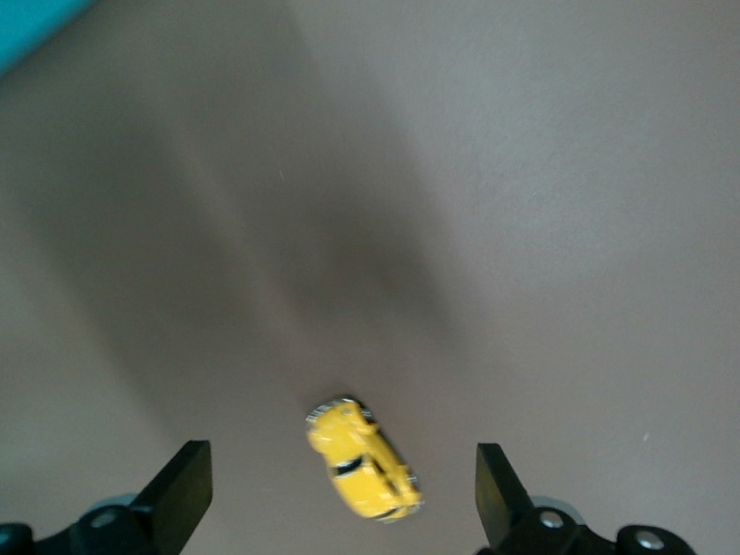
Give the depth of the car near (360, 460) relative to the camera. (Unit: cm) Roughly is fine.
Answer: 33cm.
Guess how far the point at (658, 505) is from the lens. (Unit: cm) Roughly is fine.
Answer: 35cm.
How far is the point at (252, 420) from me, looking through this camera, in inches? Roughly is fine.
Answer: 15in.
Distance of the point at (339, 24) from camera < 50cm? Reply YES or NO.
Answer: YES.
